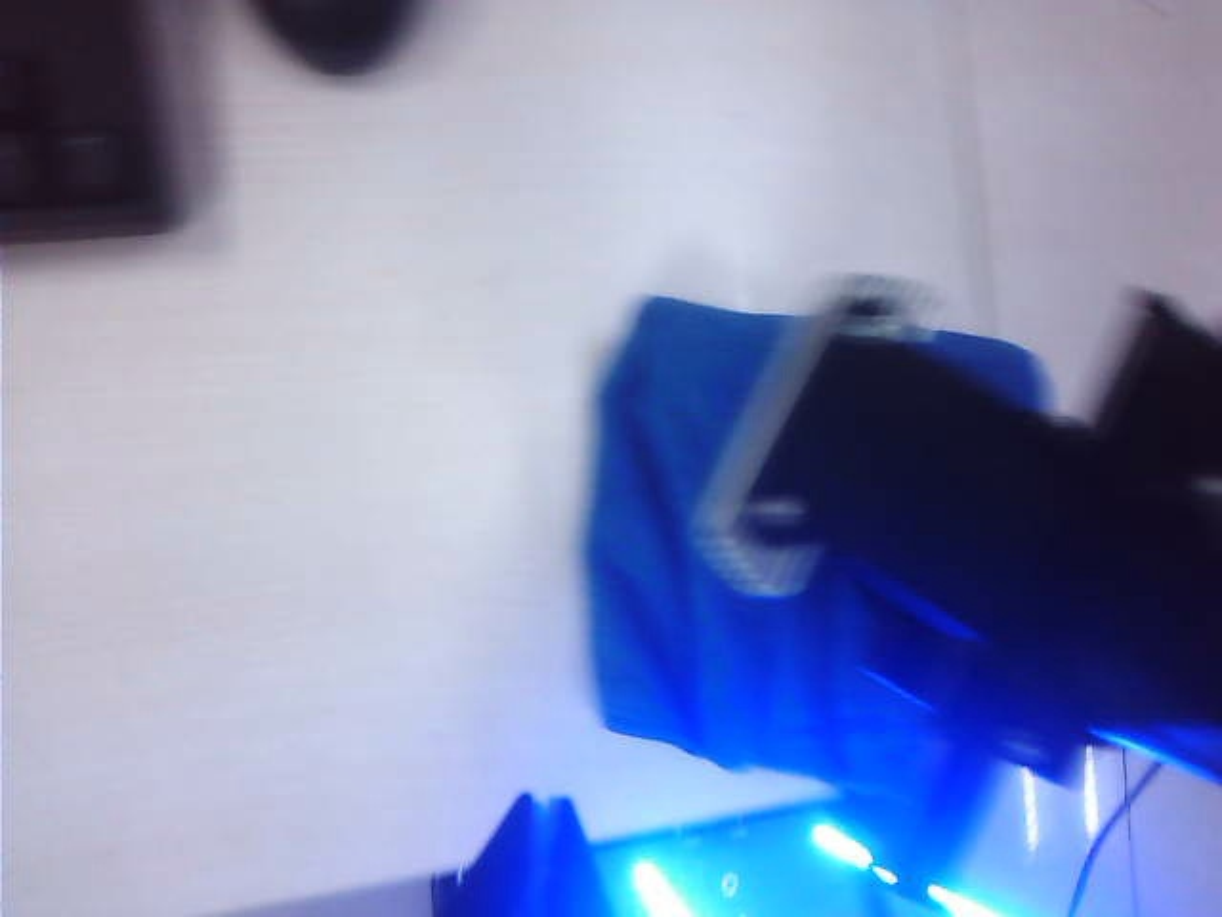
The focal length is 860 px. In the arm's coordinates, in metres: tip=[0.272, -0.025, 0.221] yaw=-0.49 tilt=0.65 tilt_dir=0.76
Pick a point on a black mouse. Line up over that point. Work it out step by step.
Black mouse: at (340, 37)
Where the gripper would land: (455, 636)
Gap right in the image ≈ -0.045 m
Gap up in the image ≈ 0.182 m
Image right, in the arm's axes = (cos(yaw), sin(yaw)) = (cos(-0.49), sin(-0.49)) = (0.882, -0.471)
Image up, in the arm's axes = (-sin(yaw), cos(yaw)) = (0.471, 0.882)
Move = gap right · image right + gap up · image up = -0.045 · (0.882, -0.471) + 0.182 · (0.471, 0.882) = (0.046, 0.182) m
Target = tip + move = (0.272, -0.025) + (0.046, 0.182) = (0.318, 0.157) m
Length of the move = √(0.046² + 0.182²) = 0.188 m
Lined up already (within 0.02 m)? 0.188 ≥ 0.02, so no
